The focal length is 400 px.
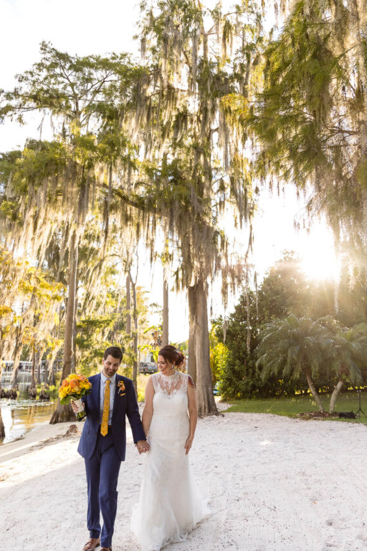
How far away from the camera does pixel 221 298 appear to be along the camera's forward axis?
11.2m

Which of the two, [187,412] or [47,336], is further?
[47,336]

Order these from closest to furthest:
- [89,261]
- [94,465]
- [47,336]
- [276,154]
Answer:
[94,465] < [276,154] < [47,336] < [89,261]

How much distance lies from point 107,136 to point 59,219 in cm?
277

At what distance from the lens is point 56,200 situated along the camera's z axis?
11.4m

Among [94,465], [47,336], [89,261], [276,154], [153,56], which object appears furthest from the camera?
[89,261]

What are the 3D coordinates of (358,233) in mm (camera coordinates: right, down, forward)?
(1621, -386, 3693)

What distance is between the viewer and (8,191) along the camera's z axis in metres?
12.7

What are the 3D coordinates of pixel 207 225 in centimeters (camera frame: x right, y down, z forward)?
(65, -136, 1082)

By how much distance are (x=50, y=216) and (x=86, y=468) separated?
9.48 m

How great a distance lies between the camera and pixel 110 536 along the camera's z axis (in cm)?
305

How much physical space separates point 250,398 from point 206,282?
8484mm

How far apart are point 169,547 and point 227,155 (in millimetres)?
8970

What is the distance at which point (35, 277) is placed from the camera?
12958 millimetres

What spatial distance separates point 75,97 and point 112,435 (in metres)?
12.2

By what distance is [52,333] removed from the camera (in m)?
18.2

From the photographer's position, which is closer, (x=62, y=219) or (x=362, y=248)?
(x=362, y=248)

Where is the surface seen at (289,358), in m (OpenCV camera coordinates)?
(2.63, 2.06, 9.91)

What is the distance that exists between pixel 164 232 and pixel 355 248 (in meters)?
7.81

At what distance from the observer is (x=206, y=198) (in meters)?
11.1

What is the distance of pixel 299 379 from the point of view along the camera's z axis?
1694cm

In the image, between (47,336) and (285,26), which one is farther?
(47,336)

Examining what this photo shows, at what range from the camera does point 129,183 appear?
11331 mm
